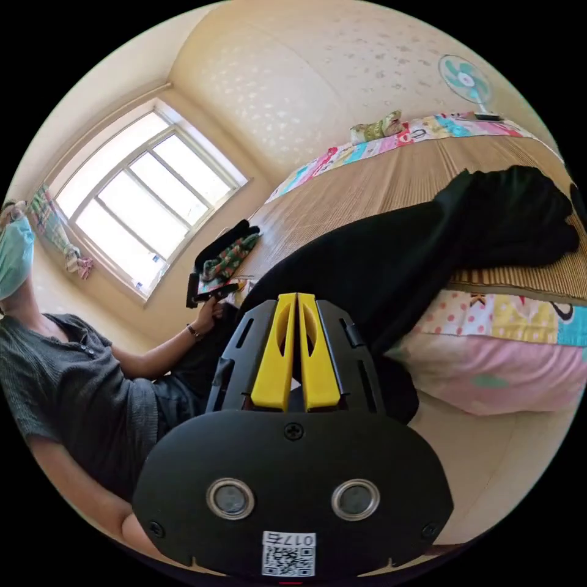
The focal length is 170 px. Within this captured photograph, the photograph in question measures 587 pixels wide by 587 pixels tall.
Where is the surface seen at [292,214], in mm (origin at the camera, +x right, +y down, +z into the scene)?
(-8, -391, 731)

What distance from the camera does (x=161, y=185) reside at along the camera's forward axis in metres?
1.375

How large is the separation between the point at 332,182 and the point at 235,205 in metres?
1.480

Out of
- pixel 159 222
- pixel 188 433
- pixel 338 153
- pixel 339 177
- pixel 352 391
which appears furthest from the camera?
pixel 159 222

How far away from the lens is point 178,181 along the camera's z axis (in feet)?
4.857

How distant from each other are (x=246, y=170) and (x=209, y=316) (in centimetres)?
209.9

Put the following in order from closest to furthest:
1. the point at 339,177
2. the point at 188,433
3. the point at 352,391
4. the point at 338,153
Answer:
1. the point at 188,433
2. the point at 352,391
3. the point at 339,177
4. the point at 338,153

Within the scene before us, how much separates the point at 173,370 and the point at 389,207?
2.553ft

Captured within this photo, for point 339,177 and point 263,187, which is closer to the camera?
point 339,177

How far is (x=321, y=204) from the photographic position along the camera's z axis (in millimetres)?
605

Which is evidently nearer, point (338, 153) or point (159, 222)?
point (338, 153)

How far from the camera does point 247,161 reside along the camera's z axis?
1718mm

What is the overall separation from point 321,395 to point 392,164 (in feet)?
2.502

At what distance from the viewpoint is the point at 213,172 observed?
172.7cm

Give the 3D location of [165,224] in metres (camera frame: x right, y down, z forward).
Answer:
(-1.449, -0.852, 1.502)

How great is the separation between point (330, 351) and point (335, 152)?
1691 millimetres

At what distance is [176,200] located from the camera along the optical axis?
152.5cm

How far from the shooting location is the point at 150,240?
1.424m

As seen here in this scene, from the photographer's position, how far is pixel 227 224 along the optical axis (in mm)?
1760

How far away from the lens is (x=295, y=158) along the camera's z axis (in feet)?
4.996

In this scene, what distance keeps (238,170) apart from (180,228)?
0.983 m

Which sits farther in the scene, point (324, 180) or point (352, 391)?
point (324, 180)

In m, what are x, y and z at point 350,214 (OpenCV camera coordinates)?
(0.157, -0.238, 0.430)
